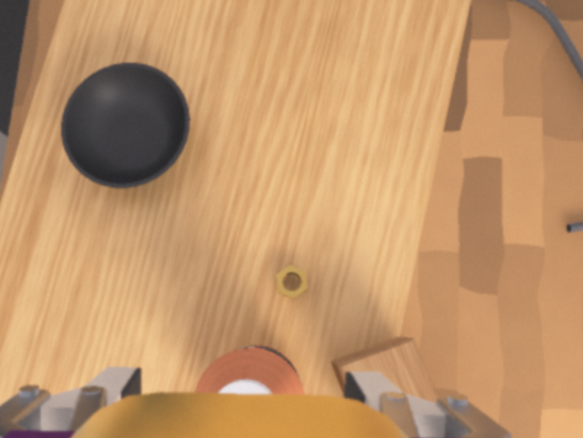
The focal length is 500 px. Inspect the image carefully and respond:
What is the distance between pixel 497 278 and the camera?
33.4 centimetres

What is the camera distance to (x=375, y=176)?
1.141 ft

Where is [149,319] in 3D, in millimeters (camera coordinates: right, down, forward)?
(-97, 68, 322)

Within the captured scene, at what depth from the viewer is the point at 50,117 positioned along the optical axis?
1.161ft

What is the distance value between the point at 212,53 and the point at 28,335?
0.781 feet

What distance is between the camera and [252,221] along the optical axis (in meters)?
0.34

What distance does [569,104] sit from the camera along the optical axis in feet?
1.19

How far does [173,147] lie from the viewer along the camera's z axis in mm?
338

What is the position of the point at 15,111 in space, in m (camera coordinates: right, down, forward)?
(-0.204, -0.079, 0.355)

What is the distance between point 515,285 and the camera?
0.33 m

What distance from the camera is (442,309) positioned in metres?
0.33
